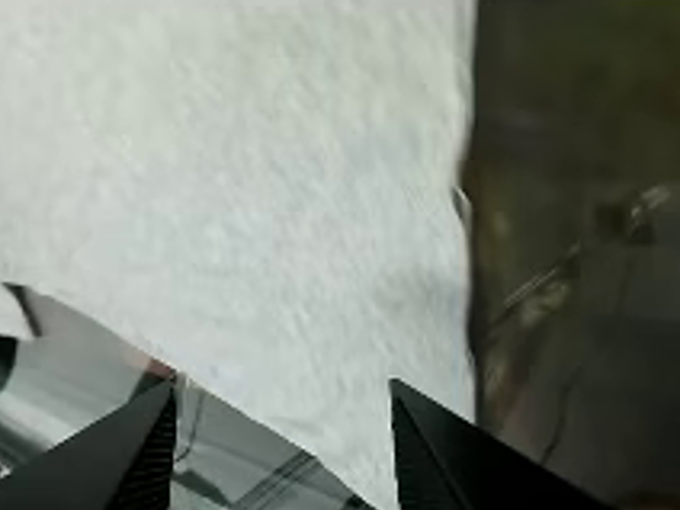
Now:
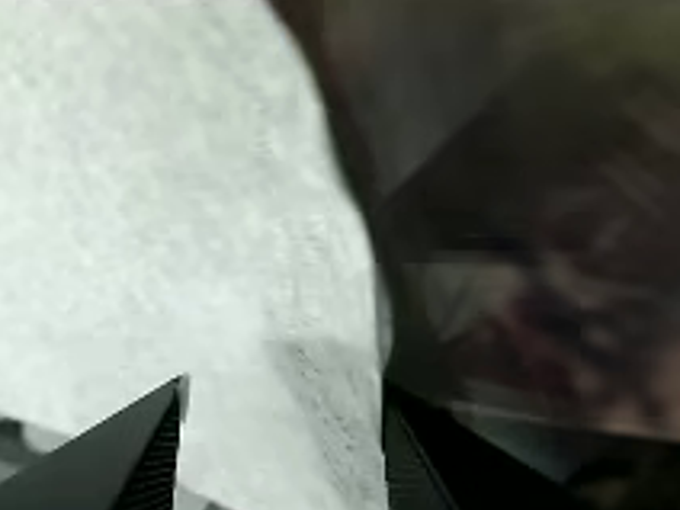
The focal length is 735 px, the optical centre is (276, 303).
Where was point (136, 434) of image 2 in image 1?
on the gripper
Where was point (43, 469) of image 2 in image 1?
on the gripper
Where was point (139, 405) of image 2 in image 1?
on the gripper
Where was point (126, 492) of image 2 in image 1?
on the gripper
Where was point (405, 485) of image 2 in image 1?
on the gripper
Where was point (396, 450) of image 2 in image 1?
on the gripper
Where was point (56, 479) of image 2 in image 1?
on the gripper
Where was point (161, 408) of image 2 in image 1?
on the gripper
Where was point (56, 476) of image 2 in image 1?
on the gripper
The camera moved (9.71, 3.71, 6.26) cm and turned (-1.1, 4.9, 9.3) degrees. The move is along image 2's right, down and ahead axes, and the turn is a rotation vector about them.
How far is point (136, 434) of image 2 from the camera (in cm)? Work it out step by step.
Match in image 1: it moves with the camera, so can't triangulate
Depth by eye ≈ 16.3 cm
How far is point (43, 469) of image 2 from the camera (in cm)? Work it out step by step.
Match in image 1: it moves with the camera, so can't triangulate
Depth by eye ≈ 14.5 cm
